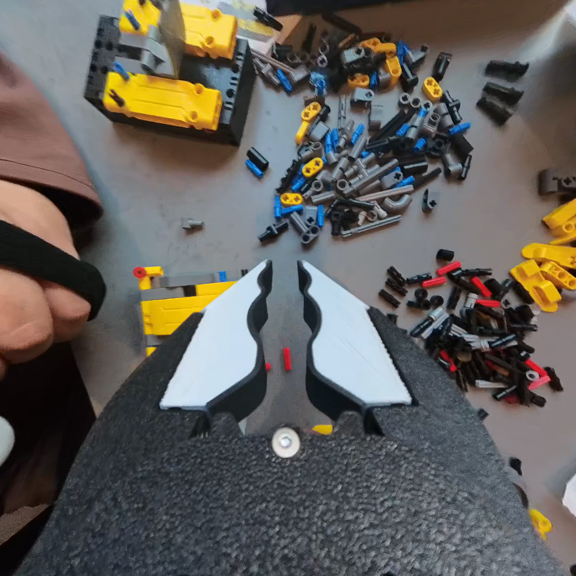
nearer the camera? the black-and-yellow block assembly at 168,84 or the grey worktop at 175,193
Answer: black-and-yellow block assembly
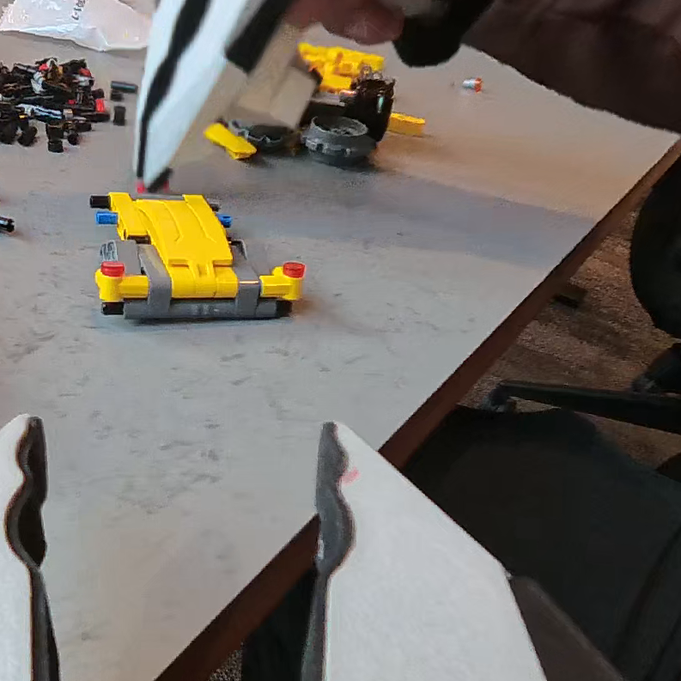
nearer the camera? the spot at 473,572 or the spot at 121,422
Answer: spot at 473,572
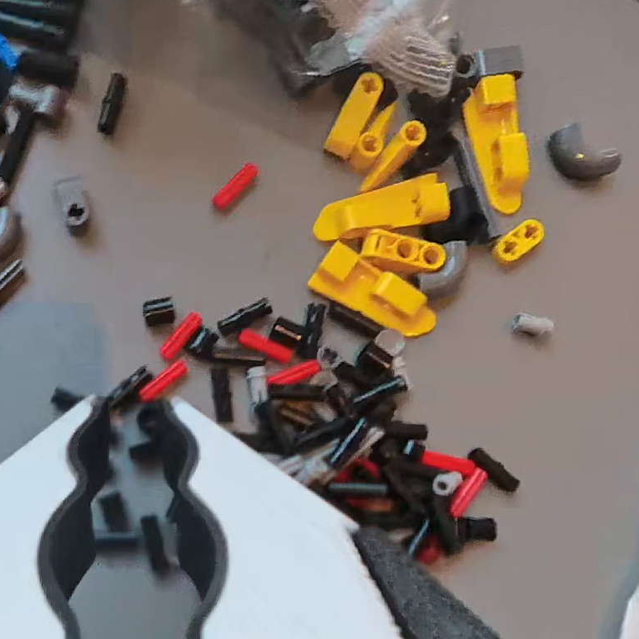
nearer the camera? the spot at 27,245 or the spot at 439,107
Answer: spot at 27,245
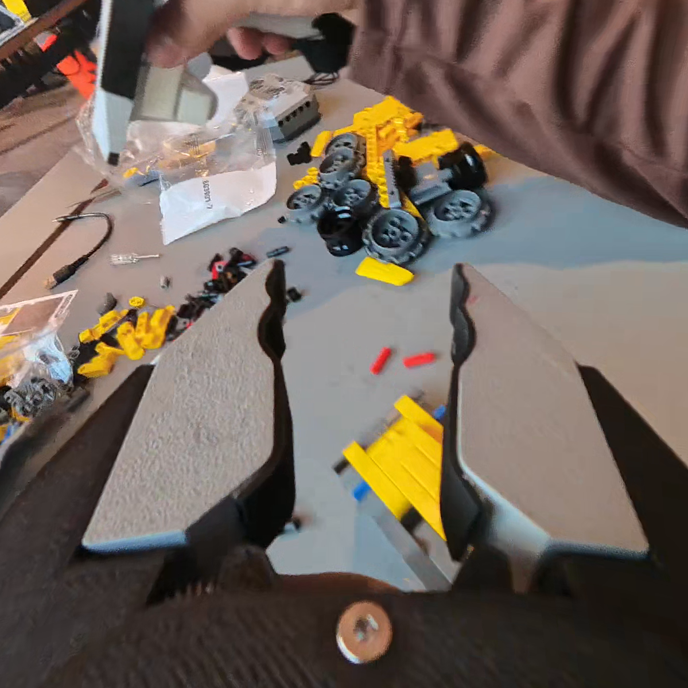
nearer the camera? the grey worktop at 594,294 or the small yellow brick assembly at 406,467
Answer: small yellow brick assembly
